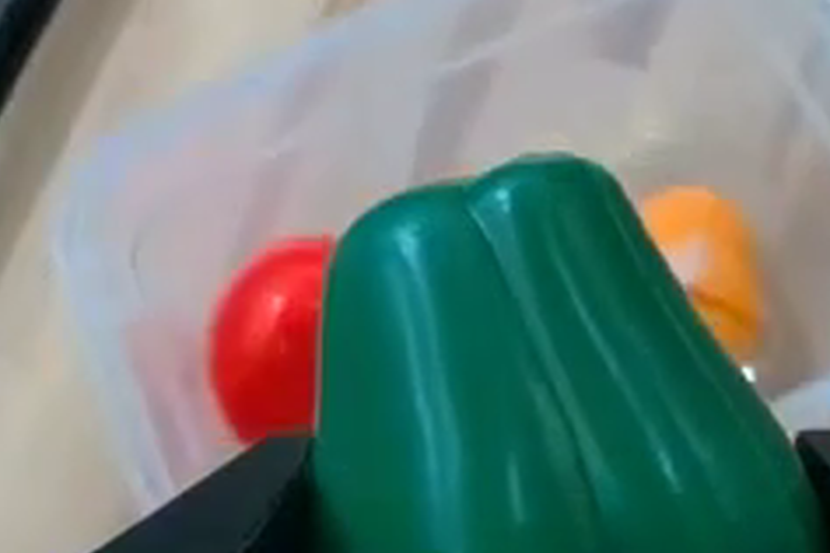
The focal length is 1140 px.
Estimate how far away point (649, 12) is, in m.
0.34
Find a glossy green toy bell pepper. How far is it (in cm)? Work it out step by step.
Location: (555, 484)
Opposite edges: (309, 486), (810, 486)
Span in the image = 810 - 309 = 501 px
True span ≈ 4.1 cm
Distance from the camera = focal length × true span / span in the image = 1140 × 4.1 / 501 = 9.3 cm
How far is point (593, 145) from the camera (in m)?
0.33
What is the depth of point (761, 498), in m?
0.09
